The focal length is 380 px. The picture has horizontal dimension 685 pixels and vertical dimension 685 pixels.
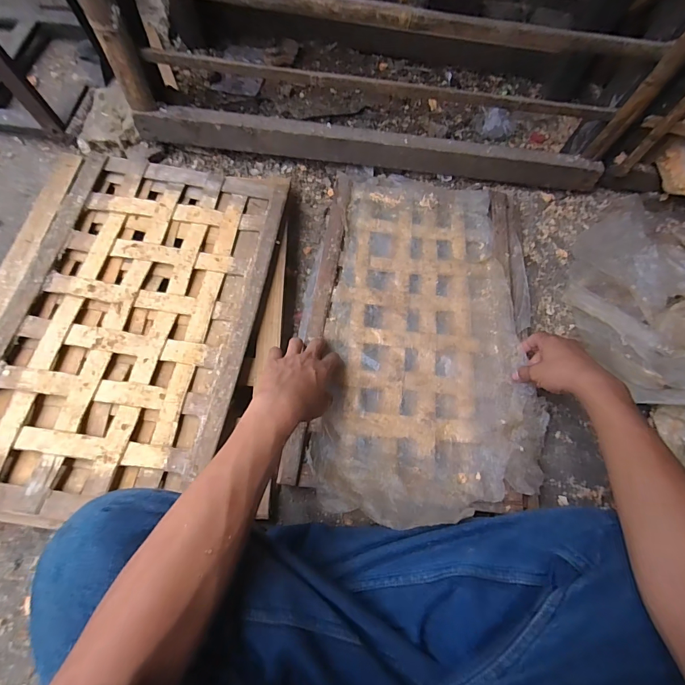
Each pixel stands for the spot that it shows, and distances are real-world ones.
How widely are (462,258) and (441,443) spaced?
1.039 feet

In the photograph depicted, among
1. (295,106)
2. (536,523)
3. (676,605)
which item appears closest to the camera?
(676,605)

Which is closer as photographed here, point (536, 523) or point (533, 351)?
point (536, 523)

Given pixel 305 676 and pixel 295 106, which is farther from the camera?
pixel 295 106

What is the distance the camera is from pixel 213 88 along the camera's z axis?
2.559 ft

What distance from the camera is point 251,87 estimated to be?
78.1 cm

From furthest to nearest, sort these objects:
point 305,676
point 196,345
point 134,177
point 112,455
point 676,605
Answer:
point 134,177 > point 196,345 > point 112,455 > point 305,676 > point 676,605

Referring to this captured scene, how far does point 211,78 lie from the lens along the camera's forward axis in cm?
77.2

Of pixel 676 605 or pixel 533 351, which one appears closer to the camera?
pixel 676 605

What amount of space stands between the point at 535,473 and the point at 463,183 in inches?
21.43

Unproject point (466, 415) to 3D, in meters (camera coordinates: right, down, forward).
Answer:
(0.178, 0.104, 0.540)

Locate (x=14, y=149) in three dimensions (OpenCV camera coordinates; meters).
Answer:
(-0.617, -0.363, 0.710)

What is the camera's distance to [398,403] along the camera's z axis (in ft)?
1.772

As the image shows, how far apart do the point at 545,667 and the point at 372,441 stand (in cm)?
27.4

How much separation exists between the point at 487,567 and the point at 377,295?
392mm

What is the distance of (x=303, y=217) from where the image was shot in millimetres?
697

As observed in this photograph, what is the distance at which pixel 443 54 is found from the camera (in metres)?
0.873

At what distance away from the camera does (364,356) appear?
0.567m

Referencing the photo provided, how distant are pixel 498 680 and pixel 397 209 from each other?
0.638 metres

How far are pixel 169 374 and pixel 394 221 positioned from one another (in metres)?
0.445

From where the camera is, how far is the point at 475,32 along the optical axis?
1.663ft

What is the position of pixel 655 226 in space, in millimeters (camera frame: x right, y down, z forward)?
(620, -230, 747)

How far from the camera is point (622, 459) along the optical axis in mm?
349
